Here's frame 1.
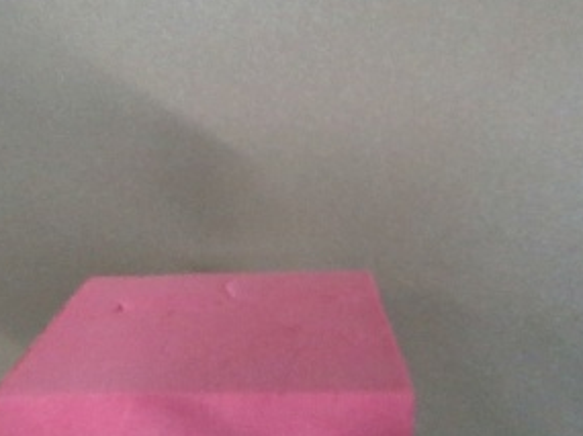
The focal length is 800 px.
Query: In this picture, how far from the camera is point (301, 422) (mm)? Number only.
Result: 110
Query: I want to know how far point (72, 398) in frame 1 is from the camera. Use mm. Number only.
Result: 110
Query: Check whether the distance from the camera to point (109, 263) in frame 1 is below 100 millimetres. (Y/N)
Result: N
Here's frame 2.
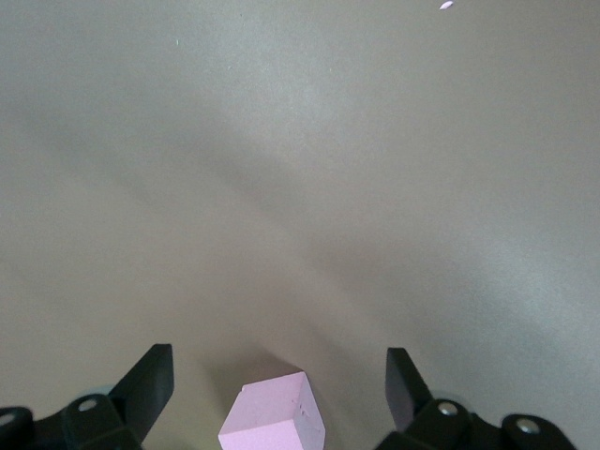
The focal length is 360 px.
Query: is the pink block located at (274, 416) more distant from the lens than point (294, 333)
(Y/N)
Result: N
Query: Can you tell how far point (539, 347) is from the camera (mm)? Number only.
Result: 289
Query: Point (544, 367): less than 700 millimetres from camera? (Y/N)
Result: Y
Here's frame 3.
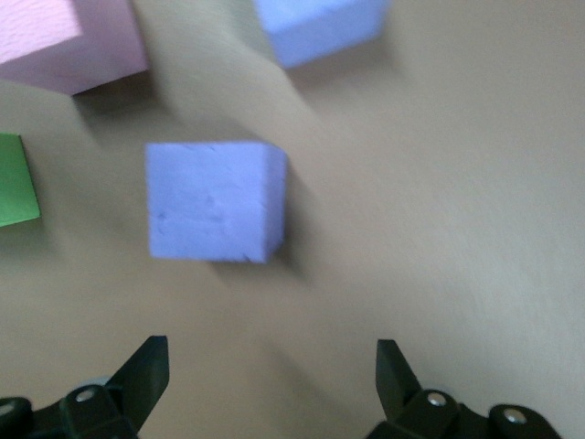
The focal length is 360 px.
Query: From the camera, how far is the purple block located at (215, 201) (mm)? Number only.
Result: 175
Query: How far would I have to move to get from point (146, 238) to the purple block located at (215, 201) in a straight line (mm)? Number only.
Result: 99
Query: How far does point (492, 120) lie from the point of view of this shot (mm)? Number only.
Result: 210
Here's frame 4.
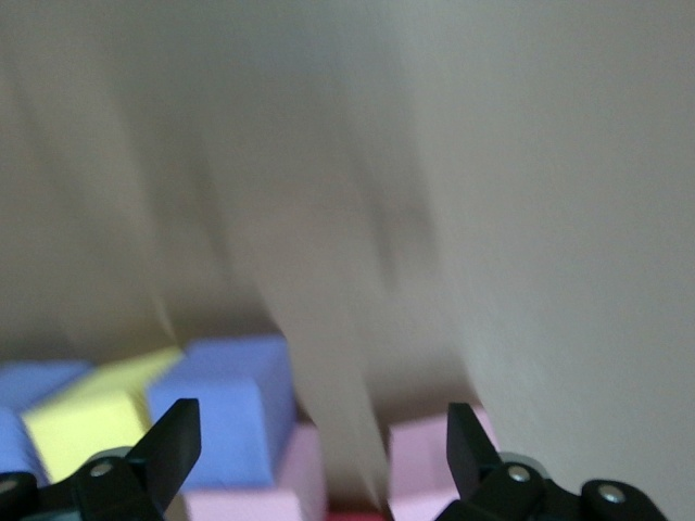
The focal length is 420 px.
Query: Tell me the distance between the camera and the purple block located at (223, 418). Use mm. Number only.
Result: 209
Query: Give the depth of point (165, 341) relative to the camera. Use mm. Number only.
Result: 267
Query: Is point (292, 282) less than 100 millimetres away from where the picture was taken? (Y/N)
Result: N
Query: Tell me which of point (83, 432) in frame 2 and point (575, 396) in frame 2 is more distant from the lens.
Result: point (575, 396) in frame 2
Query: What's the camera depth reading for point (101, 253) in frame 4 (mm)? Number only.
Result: 259
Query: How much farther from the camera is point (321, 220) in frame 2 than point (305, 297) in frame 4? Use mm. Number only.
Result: 46
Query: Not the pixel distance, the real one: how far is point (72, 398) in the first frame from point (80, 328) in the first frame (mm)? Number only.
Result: 29
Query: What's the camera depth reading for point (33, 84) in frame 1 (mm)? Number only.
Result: 220
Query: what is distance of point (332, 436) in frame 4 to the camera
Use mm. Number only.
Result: 270
